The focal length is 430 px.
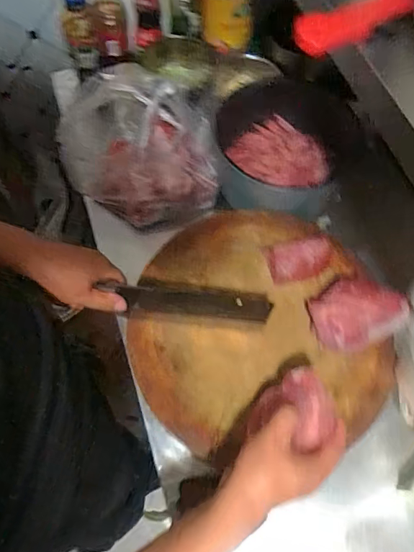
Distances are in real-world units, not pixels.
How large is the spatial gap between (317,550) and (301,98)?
0.750 metres

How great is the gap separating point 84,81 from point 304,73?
402 mm

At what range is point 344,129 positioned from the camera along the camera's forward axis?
0.756 metres

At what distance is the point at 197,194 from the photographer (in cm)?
73.5

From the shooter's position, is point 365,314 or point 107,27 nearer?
point 365,314

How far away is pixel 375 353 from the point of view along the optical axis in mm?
597

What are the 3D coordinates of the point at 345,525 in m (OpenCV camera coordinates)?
(0.220, 0.397, 0.710)

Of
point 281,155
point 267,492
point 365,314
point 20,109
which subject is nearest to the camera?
point 267,492

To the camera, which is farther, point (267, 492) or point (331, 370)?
point (331, 370)

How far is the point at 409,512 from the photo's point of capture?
0.685 meters

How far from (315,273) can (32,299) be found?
0.421m

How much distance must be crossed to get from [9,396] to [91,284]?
26.3 cm

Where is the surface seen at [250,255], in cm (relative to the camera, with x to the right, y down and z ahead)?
(6.6, -3.1, 66.6)

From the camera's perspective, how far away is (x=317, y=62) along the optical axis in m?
0.691

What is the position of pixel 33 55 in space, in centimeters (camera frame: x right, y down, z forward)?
(-41.9, -53.3, 101.6)

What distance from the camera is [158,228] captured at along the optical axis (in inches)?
29.85

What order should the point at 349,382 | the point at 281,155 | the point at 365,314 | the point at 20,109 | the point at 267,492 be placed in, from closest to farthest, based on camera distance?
the point at 267,492
the point at 365,314
the point at 349,382
the point at 281,155
the point at 20,109

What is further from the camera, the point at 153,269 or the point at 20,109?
the point at 20,109

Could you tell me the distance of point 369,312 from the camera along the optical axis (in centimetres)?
56.4

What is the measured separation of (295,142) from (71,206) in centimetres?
69.5

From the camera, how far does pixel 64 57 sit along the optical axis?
3.292 feet

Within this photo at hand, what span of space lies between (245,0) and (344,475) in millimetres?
823

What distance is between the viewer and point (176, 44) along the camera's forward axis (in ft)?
2.727
